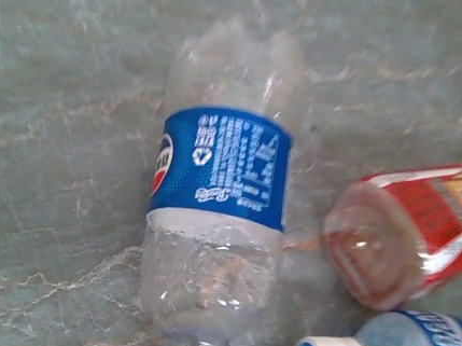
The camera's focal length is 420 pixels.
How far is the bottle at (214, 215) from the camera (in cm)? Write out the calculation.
True span: about 5.1 cm
Edge pixels: (150, 205), (282, 226)
Span in the image = sqrt((282 - 150)^2 + (226 - 205)^2) = 134 px
Distance from the camera = focal length * true span / span in the image = 420 * 5.1 / 134 = 16.0 cm
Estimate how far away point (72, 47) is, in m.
0.20
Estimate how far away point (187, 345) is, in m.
0.16
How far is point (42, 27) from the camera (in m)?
0.20
